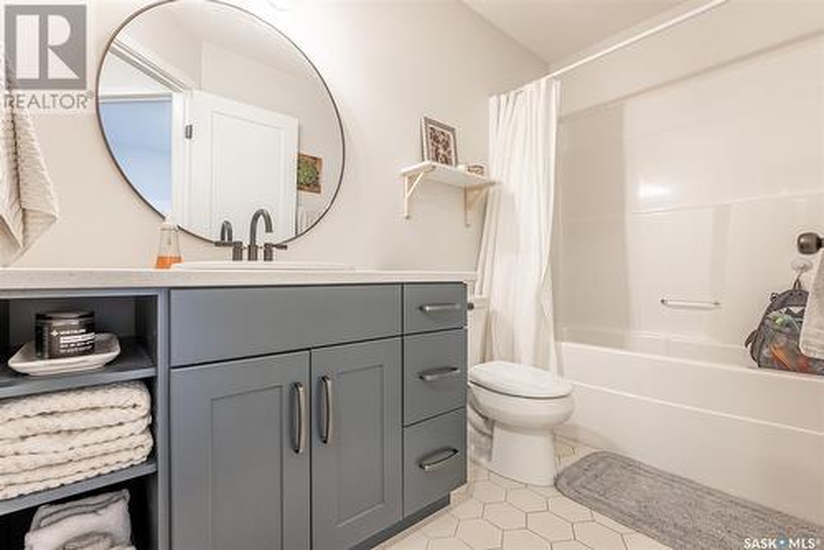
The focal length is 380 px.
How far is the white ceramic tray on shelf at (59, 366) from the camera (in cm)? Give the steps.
Edges: (7, 362), (121, 348)
Physical span ~ 21.1 cm
Span in pixels = sqrt((121 - 7)**2 + (362 - 348)**2) = 115 px
Distance = focal length * physical span / span in pixels = 380 * 21.1 / 115 = 69.7 cm
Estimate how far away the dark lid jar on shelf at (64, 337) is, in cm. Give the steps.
Edges: (34, 334), (95, 334)
Physical span ~ 11.5 cm
Span in pixels = 95 - 34 = 61 px
Distance = focal length * physical span / span in pixels = 380 * 11.5 / 61 = 71.6 cm
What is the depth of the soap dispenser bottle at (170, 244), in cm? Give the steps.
Edges: (167, 219), (163, 269)
Physical span ~ 14.8 cm
Span in pixels = sqrt((167 - 163)**2 + (269 - 219)**2) = 50 px
Distance = focal length * physical span / span in pixels = 380 * 14.8 / 50 = 112.5 cm
